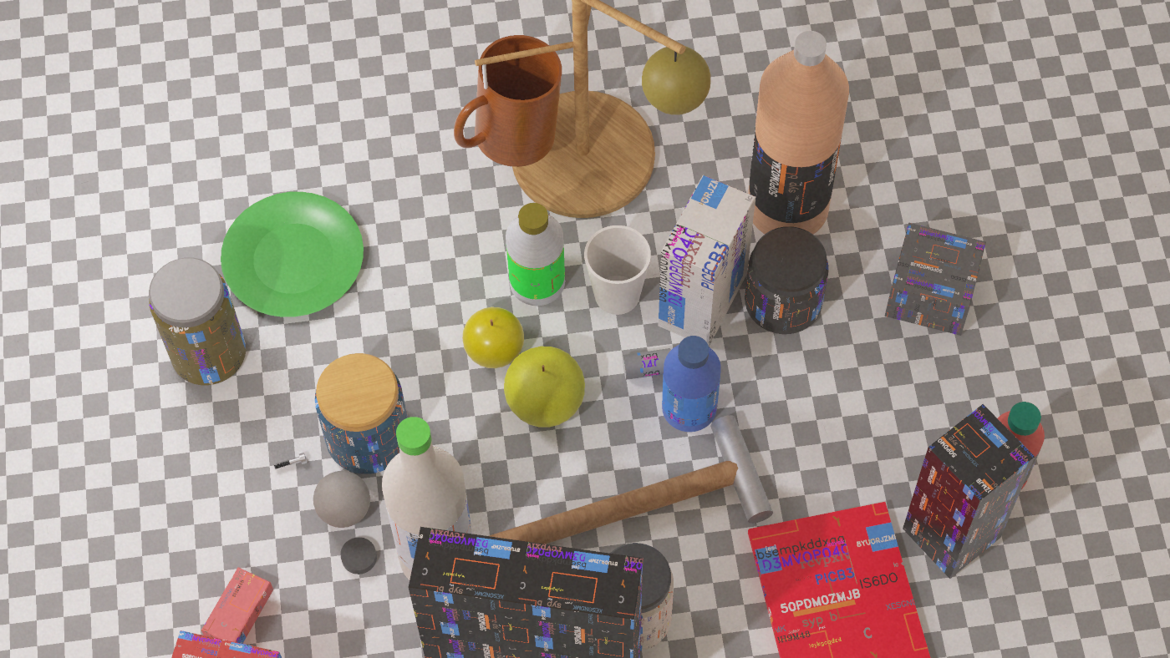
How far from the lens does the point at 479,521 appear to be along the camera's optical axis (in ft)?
7.446

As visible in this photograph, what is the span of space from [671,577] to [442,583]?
290 mm

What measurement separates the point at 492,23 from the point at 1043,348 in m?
0.711

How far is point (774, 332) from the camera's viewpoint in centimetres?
235.3

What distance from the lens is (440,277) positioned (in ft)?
7.854

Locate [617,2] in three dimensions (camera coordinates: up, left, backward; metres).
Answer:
(0.369, -0.036, -2.549)

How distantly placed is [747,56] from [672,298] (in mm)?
362

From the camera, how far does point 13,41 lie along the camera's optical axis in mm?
2534

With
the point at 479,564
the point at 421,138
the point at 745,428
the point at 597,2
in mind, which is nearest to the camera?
the point at 479,564

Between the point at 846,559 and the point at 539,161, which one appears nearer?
the point at 846,559

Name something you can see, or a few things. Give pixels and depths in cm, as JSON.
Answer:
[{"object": "ball", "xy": [341, 498], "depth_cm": 222.3}, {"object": "bolt", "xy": [292, 461], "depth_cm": 229.2}]

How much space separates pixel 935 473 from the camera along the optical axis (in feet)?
6.890

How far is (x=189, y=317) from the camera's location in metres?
2.212

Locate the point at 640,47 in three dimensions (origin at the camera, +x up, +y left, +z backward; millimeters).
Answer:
(315, -62, -2521)

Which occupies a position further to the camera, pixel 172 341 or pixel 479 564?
pixel 172 341

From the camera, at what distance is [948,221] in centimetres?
241.8

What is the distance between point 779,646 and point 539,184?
0.571 meters

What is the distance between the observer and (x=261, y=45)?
252.8cm
